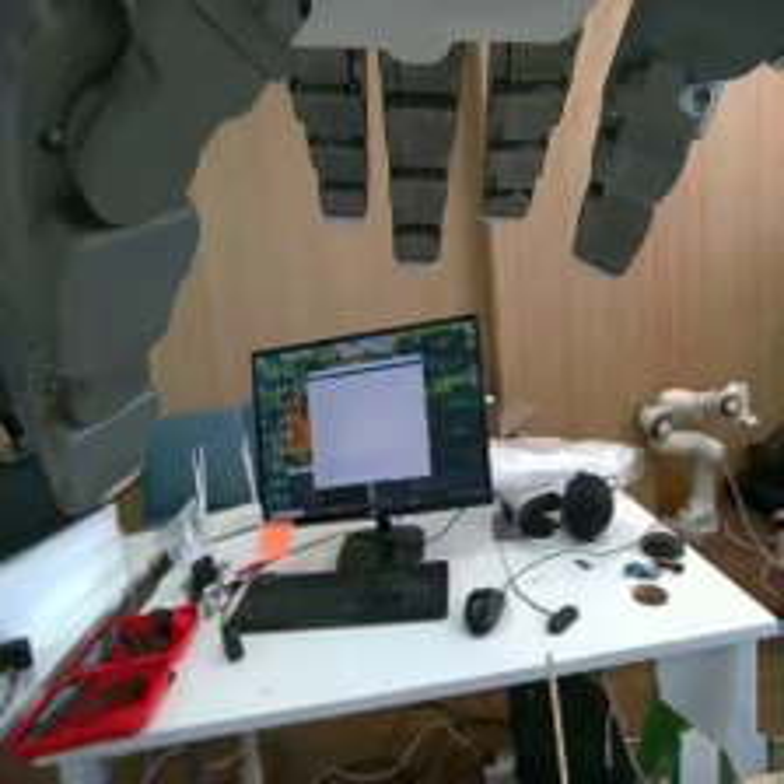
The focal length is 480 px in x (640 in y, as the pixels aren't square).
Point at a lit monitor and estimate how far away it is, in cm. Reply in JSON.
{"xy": [372, 421], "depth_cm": 110.1}
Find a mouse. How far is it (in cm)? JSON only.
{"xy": [481, 610], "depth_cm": 84.2}
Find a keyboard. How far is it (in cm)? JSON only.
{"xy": [344, 600], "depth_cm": 95.8}
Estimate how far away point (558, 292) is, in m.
2.580
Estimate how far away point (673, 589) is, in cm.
85.7
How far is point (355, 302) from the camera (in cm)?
276.8
